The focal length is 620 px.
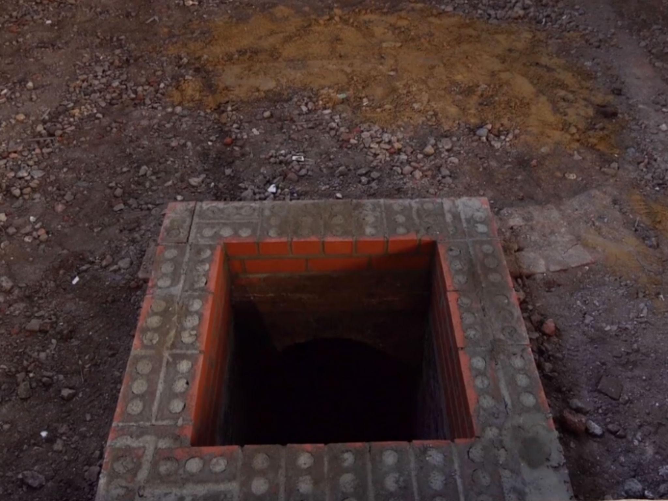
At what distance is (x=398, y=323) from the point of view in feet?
9.50

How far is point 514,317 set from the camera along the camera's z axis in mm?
2205

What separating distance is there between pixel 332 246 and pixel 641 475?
1755mm

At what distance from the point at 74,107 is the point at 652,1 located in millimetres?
5186

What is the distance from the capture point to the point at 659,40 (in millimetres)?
5316

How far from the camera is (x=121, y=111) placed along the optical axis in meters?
4.76

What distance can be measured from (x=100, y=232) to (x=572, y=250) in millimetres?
2914

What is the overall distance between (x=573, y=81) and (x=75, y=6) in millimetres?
4550

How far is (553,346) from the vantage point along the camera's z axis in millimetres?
3275

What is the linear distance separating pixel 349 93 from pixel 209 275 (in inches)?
112

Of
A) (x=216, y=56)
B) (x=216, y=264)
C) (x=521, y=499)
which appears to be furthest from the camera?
(x=216, y=56)

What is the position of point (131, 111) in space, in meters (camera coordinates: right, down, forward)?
(-1.55, -1.07, 4.75)

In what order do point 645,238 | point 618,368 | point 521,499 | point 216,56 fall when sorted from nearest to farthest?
point 521,499 → point 618,368 → point 645,238 → point 216,56

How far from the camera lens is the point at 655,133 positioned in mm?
4461

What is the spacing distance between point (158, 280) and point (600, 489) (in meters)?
2.10

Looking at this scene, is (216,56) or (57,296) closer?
(57,296)

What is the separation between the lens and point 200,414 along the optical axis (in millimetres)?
2074

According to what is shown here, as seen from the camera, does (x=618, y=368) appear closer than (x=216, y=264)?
No

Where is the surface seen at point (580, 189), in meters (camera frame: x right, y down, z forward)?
(1.63, -0.41, 4.11)

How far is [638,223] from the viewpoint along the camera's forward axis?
12.7 ft

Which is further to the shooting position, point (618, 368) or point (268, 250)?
point (618, 368)

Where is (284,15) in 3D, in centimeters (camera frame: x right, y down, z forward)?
(-45, -217, 570)

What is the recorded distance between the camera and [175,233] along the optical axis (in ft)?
8.14
